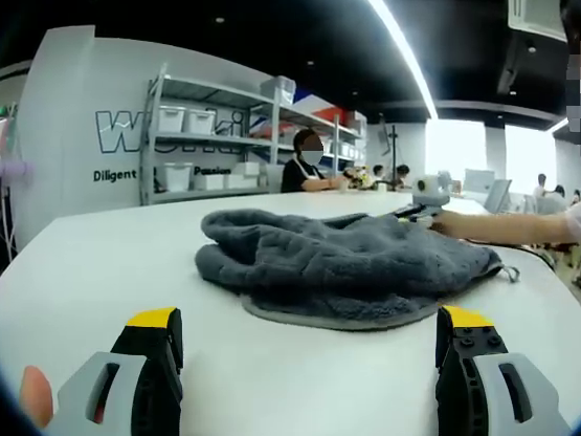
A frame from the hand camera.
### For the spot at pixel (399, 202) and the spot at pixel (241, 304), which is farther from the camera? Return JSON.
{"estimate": "spot at pixel (399, 202)"}

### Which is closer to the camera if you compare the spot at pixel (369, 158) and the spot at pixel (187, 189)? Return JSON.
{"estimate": "spot at pixel (187, 189)"}

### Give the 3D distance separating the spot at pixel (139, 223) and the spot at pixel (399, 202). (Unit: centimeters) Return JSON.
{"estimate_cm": 108.2}

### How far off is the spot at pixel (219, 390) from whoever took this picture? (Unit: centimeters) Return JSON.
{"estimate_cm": 9.2}

